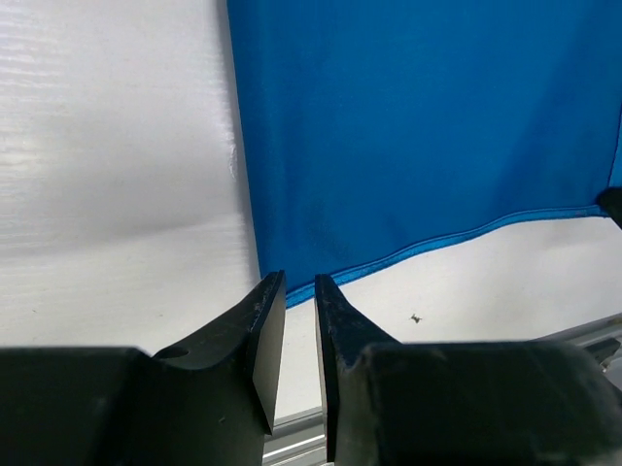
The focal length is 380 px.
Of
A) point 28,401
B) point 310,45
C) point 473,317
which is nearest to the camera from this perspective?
point 28,401

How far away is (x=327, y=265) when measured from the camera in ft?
0.68

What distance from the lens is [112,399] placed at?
0.102 ft

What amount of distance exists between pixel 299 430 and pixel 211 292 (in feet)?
0.53

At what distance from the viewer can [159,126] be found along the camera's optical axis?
0.14m

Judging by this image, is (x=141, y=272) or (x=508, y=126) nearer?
(x=141, y=272)

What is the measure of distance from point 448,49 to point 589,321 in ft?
1.34

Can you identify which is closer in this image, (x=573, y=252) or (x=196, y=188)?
(x=196, y=188)

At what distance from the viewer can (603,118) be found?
246 mm

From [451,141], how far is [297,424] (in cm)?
22.6

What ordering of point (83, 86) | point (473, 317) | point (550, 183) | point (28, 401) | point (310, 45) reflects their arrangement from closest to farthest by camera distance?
1. point (28, 401)
2. point (83, 86)
3. point (310, 45)
4. point (550, 183)
5. point (473, 317)

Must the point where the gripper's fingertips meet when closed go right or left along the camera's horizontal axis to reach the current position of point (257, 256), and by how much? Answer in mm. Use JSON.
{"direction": "left", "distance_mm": 23}

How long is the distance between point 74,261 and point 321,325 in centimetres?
11.8

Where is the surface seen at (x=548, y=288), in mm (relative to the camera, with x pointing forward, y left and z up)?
(345, -215, -46)

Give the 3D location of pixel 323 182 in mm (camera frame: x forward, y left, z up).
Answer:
(181, -4, 27)

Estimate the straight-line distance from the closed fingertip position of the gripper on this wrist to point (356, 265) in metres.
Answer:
0.08

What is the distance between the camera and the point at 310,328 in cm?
23.5

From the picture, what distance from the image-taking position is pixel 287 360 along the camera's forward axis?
241mm

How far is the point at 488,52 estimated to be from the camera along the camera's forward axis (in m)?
0.18

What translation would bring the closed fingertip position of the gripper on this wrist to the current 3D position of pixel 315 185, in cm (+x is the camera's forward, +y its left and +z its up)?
(3.1, -0.7, 4.1)

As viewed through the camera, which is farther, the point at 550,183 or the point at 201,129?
the point at 550,183

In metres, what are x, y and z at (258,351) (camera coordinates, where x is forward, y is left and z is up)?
(0.079, 0.012, -0.024)

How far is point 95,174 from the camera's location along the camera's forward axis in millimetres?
140

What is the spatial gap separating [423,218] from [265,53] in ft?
0.42

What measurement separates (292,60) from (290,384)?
0.655 ft

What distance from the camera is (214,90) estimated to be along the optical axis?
0.14 meters

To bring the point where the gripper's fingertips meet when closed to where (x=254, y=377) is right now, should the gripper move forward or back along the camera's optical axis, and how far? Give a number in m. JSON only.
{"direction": "back", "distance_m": 0.074}
